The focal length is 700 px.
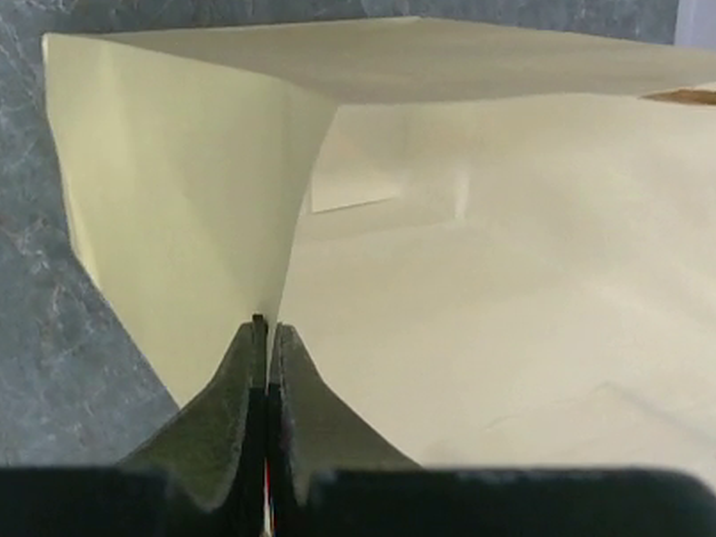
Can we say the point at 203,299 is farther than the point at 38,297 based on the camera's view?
No

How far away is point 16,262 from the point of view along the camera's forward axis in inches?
13.56

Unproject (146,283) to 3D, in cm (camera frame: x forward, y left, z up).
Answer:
(22.5, 7.0, -0.5)

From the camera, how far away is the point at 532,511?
3.5 centimetres

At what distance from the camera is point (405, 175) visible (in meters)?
0.403

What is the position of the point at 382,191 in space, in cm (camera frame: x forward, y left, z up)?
(40.2, -1.4, 4.4)

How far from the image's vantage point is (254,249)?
0.504 ft

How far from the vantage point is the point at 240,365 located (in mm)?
117

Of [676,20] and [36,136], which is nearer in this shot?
[36,136]

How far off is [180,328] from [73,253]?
0.181 meters

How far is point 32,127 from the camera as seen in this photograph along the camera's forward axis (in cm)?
32.7

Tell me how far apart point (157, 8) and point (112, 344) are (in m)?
0.186

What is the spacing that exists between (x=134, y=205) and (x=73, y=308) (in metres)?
0.166

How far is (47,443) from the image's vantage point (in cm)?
38.6

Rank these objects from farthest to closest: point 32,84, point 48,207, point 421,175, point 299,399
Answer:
1. point 421,175
2. point 48,207
3. point 32,84
4. point 299,399

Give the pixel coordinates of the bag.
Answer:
(512,297)

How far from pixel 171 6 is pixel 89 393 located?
22.0 cm

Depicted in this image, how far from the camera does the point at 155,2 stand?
1.103 feet
